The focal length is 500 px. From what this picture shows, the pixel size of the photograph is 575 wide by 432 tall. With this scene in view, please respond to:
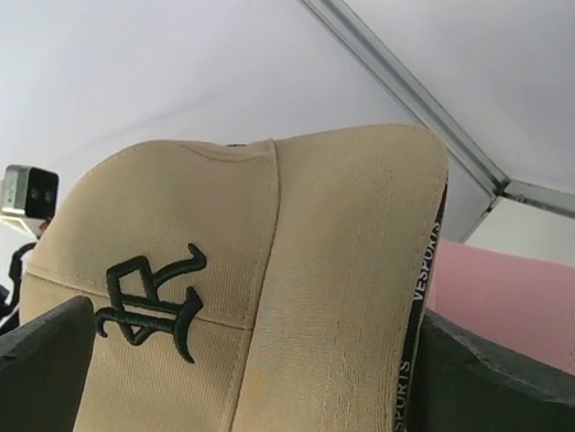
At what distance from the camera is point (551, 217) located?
2.185 ft

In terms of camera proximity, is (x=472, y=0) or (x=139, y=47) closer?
(x=472, y=0)

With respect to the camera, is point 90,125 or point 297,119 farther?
point 297,119

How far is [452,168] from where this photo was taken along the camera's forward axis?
31.20 inches

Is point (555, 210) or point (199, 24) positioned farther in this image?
point (555, 210)

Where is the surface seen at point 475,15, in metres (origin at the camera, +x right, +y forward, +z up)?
(0.173, 0.490, 0.185)

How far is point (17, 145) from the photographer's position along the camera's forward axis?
57.5cm

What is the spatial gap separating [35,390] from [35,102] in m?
0.559

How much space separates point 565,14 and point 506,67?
118 mm

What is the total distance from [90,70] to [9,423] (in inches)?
22.48

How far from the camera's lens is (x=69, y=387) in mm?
120

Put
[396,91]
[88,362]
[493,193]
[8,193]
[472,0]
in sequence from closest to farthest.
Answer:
[88,362] → [8,193] → [472,0] → [396,91] → [493,193]

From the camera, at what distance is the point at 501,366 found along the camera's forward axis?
9.4 centimetres

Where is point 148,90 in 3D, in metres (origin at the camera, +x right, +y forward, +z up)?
(-0.172, 0.614, 0.155)

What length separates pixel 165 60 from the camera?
2.008 ft

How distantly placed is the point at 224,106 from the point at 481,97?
0.312 meters

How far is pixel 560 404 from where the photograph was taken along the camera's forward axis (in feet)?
0.240

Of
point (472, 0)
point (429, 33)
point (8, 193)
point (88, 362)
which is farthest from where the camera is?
point (429, 33)

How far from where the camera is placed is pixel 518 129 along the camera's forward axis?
0.631 m

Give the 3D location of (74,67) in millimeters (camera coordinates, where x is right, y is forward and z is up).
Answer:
(-251, 579, 176)

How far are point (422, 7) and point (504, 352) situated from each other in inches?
19.96

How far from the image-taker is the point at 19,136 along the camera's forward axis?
0.574 metres

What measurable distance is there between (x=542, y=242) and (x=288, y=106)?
0.367 metres
